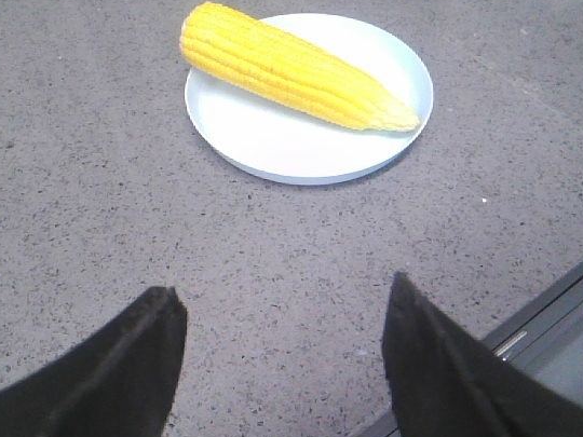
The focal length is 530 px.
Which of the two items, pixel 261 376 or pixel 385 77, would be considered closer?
pixel 261 376

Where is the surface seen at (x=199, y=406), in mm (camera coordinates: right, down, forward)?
(-47, 96, 273)

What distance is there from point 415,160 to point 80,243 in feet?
0.753

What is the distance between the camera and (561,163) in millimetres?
366

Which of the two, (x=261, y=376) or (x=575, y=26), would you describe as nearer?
(x=261, y=376)

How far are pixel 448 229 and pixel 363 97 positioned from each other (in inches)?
4.15

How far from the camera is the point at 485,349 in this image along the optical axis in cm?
9.2

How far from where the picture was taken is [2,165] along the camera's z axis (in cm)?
37.4

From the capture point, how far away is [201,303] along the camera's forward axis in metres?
0.307

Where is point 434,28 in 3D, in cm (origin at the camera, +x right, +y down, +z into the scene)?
(12.4, -16.5, 46.0)

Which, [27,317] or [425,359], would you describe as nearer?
[425,359]

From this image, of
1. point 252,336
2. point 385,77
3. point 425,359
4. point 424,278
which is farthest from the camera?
point 385,77

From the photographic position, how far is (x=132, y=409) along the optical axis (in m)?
0.092

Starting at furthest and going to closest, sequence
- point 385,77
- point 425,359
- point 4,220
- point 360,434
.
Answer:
1. point 385,77
2. point 4,220
3. point 360,434
4. point 425,359

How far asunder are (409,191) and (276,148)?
9.7 cm

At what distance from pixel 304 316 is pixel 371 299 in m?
0.040

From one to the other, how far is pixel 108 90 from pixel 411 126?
9.42 inches

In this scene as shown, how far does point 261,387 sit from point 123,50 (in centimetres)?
31.7

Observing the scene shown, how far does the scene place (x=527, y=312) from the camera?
1.007 feet

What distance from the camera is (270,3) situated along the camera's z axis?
48.9 cm

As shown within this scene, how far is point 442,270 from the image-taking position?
318 mm

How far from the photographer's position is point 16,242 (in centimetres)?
33.5

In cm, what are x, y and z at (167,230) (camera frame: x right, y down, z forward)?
(-7.9, 0.8, 33.8)
